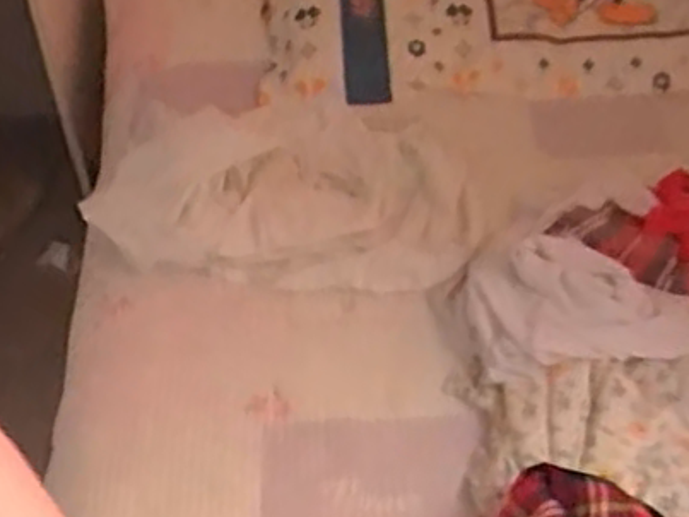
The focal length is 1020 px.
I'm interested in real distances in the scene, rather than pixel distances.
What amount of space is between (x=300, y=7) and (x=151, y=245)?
1.598ft

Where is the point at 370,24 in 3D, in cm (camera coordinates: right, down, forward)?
(3.7, -33.9, 148.0)

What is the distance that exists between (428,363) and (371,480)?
0.155 m

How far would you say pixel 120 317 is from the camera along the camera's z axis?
1.189 m

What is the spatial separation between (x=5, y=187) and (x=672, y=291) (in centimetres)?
115.9

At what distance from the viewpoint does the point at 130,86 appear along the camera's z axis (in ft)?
5.109

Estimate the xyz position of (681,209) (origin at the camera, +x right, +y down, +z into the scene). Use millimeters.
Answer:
(413, -60, 1256)

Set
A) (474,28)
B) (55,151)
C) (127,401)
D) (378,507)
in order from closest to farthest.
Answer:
(378,507) < (127,401) < (474,28) < (55,151)

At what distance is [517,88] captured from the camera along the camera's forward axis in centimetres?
145.1

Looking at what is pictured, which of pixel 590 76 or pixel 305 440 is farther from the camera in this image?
pixel 590 76

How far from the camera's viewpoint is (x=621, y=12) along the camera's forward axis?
145.8cm

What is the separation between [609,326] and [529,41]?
0.516m

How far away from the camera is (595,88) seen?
4.766 feet

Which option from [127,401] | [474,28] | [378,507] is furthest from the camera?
[474,28]

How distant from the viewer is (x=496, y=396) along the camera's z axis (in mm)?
1054

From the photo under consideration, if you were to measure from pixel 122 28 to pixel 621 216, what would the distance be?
80.9cm

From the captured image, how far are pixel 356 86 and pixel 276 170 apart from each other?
0.294m

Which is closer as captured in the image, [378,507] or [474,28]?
[378,507]

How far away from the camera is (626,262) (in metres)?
1.177

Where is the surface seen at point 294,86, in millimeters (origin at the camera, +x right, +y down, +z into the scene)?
(-70, -241, 1428)

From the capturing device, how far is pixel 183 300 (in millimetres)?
1173

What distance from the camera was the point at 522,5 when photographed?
1553 millimetres

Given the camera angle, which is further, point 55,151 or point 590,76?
point 55,151
